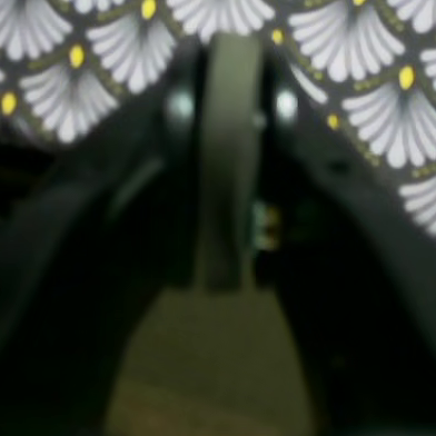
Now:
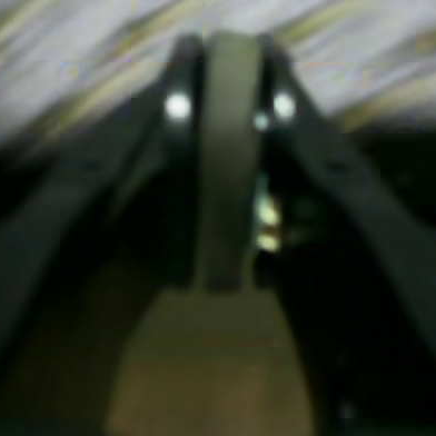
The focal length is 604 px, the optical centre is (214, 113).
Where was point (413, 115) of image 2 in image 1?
out of view
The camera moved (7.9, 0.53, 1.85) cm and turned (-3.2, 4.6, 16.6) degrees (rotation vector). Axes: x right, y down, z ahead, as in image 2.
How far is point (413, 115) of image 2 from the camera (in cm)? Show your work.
Same point in image 1: out of view, so can't triangulate
Depth by eye: about 16.1 cm
